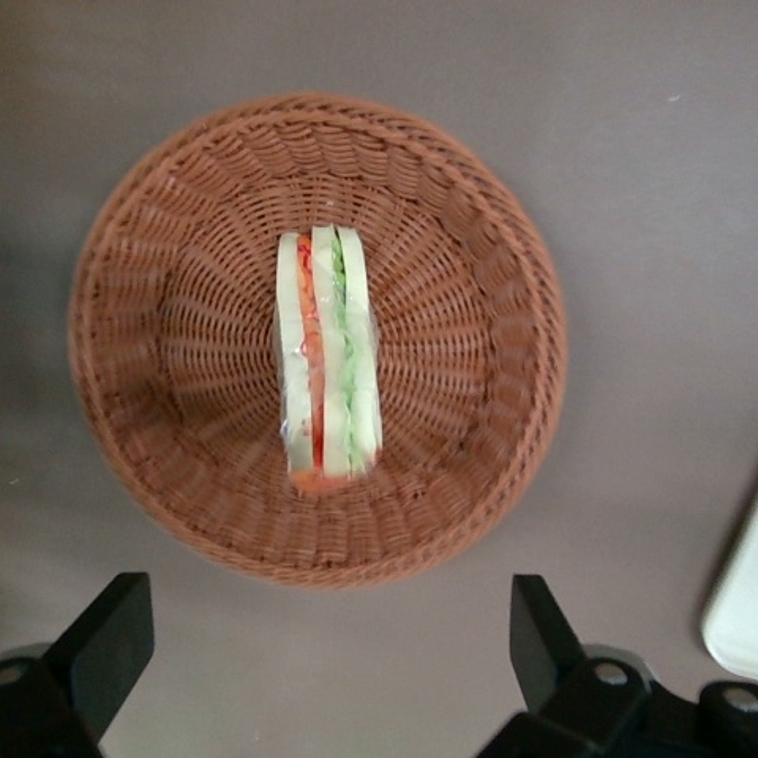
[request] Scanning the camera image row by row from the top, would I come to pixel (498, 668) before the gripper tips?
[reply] No
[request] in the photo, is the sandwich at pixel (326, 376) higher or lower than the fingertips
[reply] Higher
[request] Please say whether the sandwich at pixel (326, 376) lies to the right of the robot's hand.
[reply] No
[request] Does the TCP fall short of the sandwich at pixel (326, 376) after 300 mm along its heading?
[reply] No
